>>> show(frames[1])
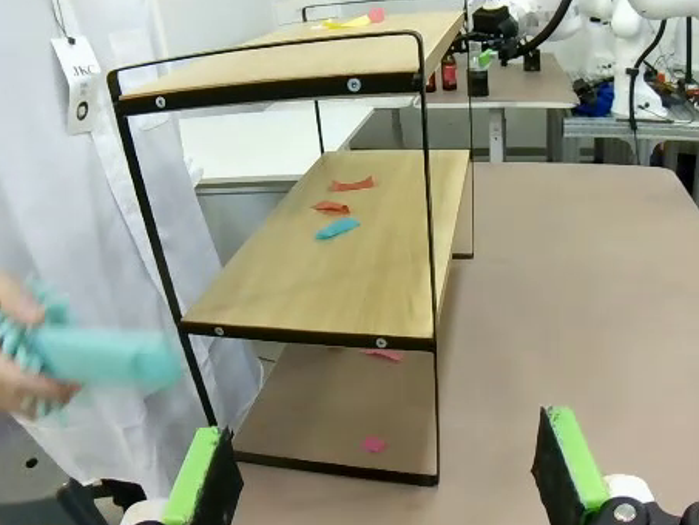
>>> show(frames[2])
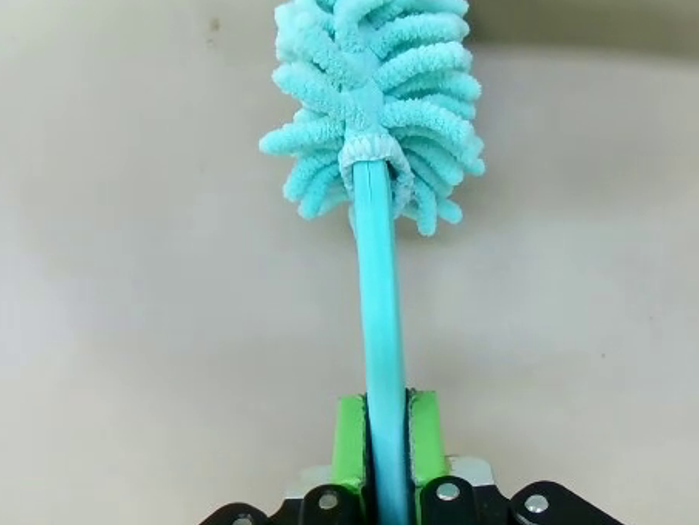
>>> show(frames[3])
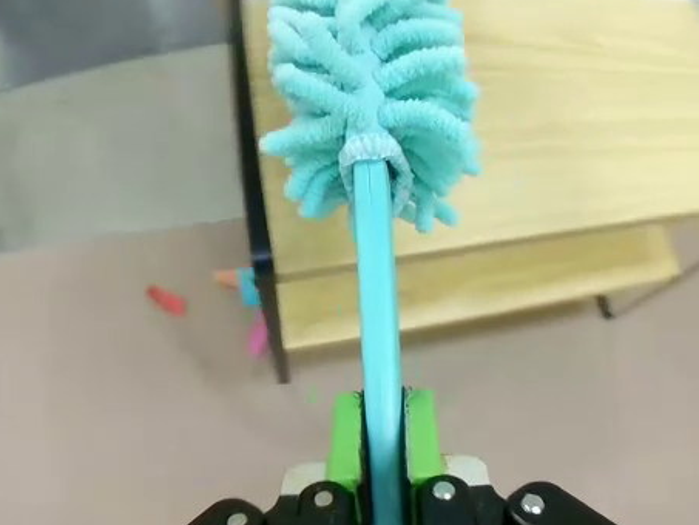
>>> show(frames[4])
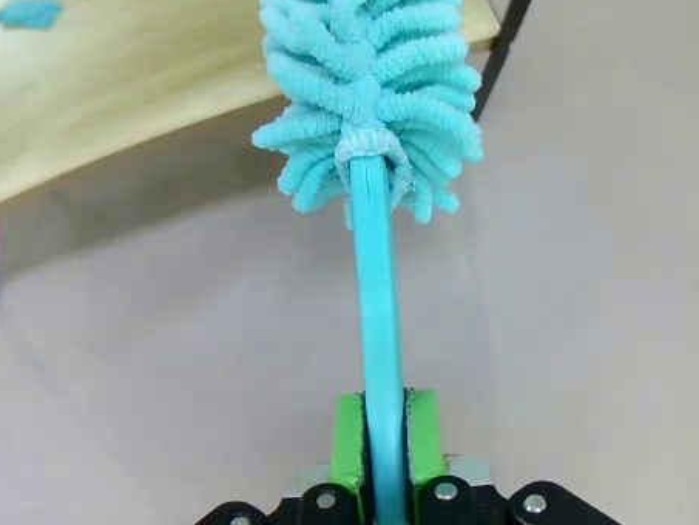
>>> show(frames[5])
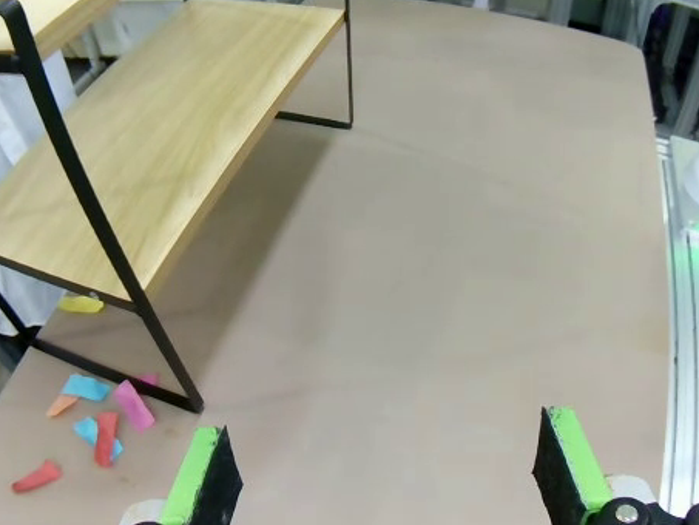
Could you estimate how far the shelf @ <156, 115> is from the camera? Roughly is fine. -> ~452 mm
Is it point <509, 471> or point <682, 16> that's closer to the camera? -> point <509, 471>
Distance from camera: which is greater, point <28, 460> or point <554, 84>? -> point <554, 84>
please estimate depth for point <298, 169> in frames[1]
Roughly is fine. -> ~1202 mm
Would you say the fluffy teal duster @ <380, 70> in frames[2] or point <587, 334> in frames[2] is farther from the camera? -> point <587, 334> in frames[2]
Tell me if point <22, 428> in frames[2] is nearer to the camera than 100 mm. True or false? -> false
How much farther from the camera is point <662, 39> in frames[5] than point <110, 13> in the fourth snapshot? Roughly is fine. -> 1856 mm
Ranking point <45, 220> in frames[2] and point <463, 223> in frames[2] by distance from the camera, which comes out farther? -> point <45, 220> in frames[2]
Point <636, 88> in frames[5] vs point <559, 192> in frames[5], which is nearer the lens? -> point <559, 192> in frames[5]
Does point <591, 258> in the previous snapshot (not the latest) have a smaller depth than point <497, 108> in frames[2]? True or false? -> false
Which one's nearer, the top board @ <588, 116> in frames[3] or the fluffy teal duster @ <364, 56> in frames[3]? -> the fluffy teal duster
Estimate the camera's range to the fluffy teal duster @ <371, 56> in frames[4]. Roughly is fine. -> ~138 mm
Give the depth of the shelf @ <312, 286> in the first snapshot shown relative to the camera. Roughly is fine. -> ~449 mm
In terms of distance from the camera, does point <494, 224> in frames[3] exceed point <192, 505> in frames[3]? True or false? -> false
